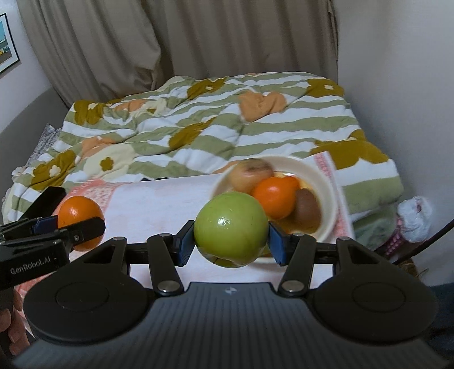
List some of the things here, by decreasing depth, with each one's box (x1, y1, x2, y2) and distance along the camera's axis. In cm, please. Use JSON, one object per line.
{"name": "beige curtain", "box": [17, 0, 337, 105], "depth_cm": 107.3}
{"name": "striped floral blanket", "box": [2, 72, 403, 223], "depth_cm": 92.9}
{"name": "white bowl", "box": [211, 156, 338, 242], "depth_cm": 31.8}
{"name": "brown onion", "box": [228, 158, 274, 194], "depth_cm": 31.6}

